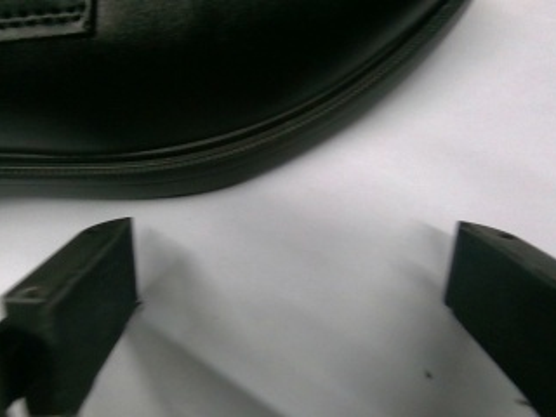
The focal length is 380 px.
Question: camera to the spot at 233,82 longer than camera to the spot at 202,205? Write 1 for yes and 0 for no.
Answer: 0

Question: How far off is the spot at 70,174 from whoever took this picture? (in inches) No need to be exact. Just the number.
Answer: 5

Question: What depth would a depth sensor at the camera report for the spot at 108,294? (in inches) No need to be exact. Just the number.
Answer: 3

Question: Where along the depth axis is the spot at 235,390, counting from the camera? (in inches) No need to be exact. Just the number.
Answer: 5

